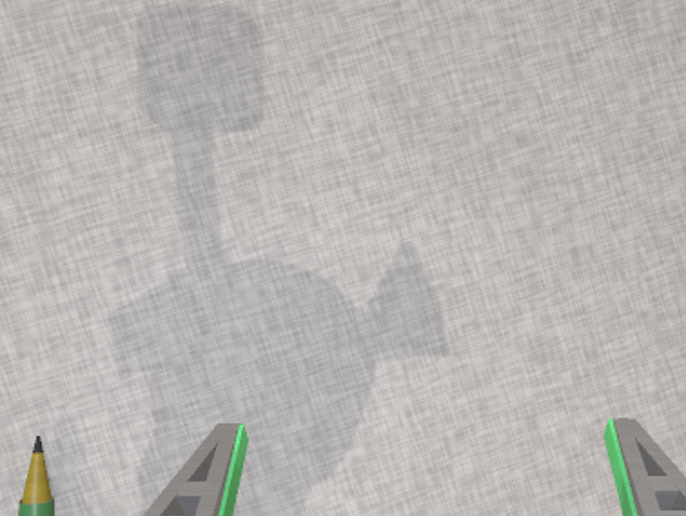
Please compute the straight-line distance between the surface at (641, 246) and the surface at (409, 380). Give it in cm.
13.0 cm
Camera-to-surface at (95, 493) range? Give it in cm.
30.8 cm
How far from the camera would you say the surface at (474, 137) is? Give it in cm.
31.8 cm
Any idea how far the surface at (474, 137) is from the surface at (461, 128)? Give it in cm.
0.7 cm
